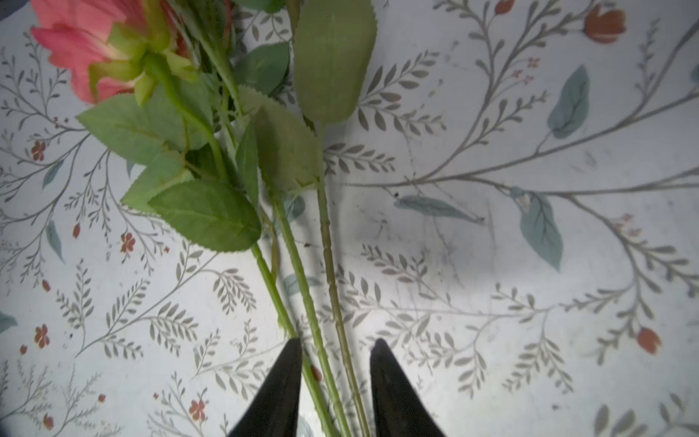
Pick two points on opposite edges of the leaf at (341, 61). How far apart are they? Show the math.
Real span ~ 3.4 cm
Edge pixels: (294, 61), (368, 61)
Apparent span = 368 - 294 = 74 px
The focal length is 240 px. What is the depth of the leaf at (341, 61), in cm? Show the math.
Depth = focal length * real span / apparent span = 240 * 3.4 / 74 = 11.0 cm
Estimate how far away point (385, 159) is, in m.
0.130
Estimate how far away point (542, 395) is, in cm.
11.5
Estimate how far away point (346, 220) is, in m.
0.135
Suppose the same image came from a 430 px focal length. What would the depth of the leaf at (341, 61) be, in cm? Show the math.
Depth = focal length * real span / apparent span = 430 * 3.4 / 74 = 19.8 cm
